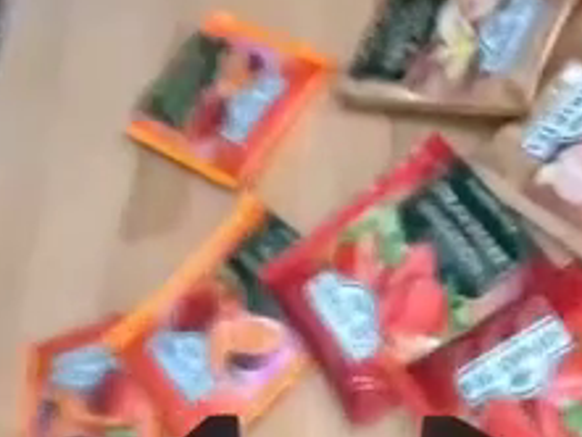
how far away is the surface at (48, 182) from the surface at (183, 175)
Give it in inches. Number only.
2.9
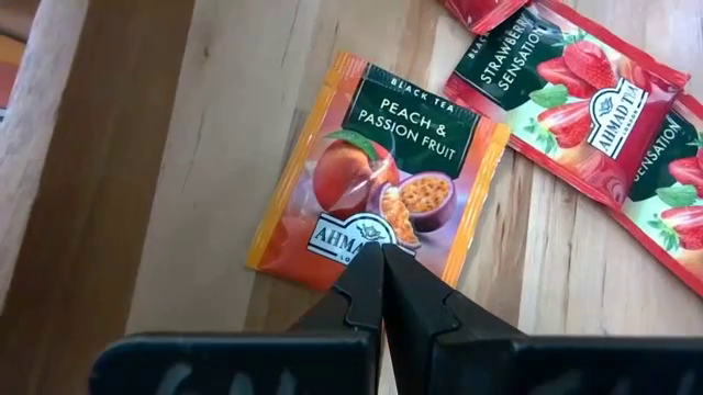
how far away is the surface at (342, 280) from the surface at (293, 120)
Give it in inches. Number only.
3.2
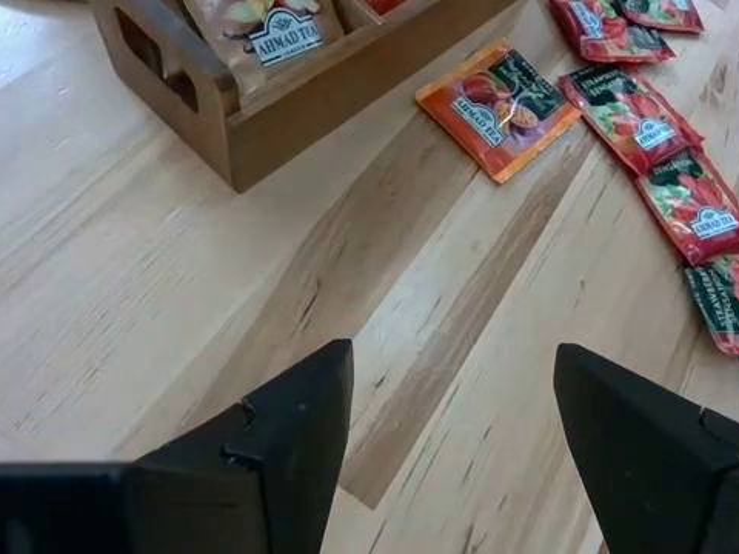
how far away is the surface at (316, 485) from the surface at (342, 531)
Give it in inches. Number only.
4.5
